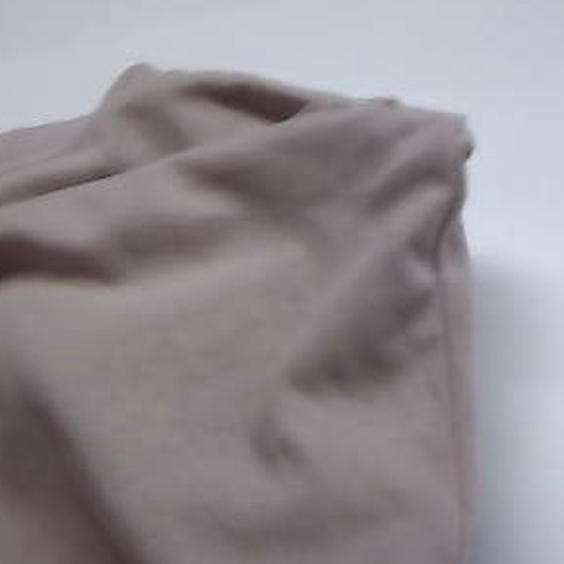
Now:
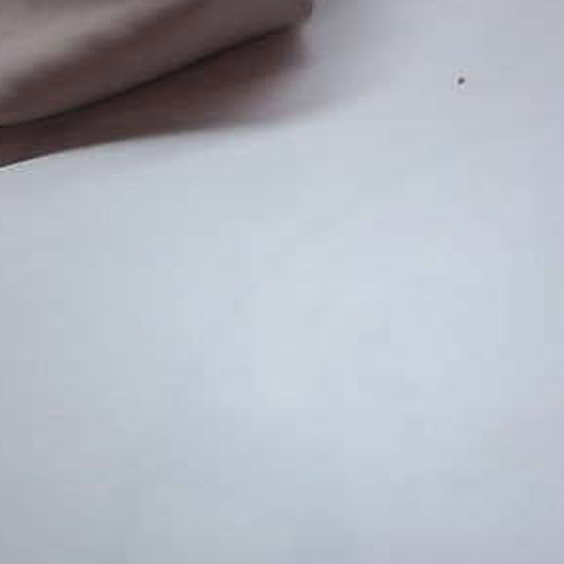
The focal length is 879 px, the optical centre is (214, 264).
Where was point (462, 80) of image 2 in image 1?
out of view
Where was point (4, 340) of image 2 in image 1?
out of view
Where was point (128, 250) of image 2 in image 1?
out of view
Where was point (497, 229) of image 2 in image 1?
out of view
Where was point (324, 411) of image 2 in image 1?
out of view
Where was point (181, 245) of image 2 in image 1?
out of view
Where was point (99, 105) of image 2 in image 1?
out of view
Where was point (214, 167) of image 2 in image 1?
out of view
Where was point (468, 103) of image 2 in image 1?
out of view
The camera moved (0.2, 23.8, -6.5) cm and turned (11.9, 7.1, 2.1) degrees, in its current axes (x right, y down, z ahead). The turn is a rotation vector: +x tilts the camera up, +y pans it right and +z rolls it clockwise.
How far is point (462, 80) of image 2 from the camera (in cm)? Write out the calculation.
Match in image 1: out of view, so can't triangulate
Depth ≈ 23.6 cm
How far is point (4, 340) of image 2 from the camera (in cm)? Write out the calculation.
Match in image 1: out of view, so can't triangulate
Depth ≈ 23.3 cm
